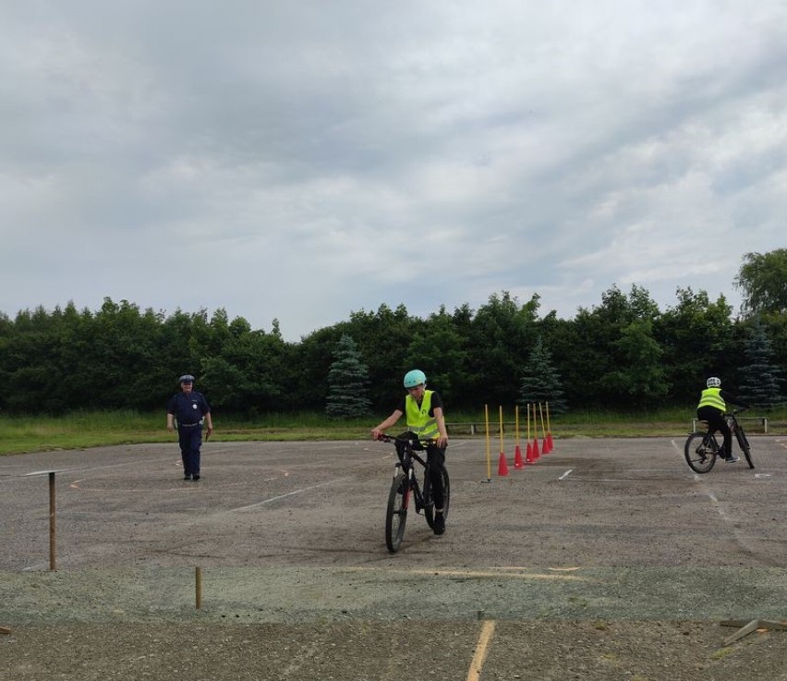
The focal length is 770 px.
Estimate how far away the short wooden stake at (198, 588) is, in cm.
571.9
